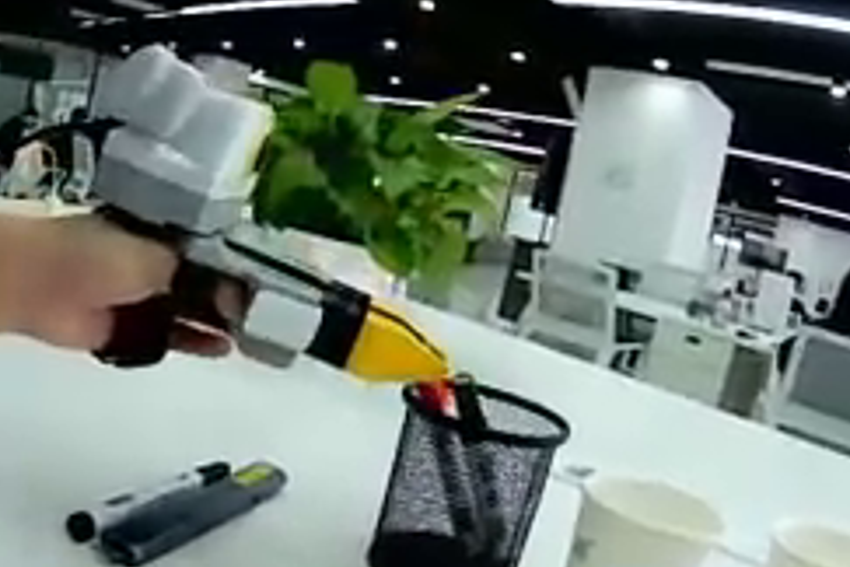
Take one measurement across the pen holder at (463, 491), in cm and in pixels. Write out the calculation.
Actual span ≈ 7.2 cm
Opposite edges: (394, 473), (530, 518)
Apparent span = √((530 − 394)² + (518 − 473)²) = 143 px
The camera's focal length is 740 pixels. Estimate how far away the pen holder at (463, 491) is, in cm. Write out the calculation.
Distance = focal length × actual span / apparent span = 740 × 7.2 / 143 = 37.3 cm
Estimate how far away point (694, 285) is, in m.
4.108
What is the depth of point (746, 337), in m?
3.035
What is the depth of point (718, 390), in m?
2.884
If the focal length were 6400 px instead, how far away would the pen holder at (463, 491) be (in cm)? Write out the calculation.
Distance = focal length × actual span / apparent span = 6400 × 7.2 / 143 = 322.2 cm
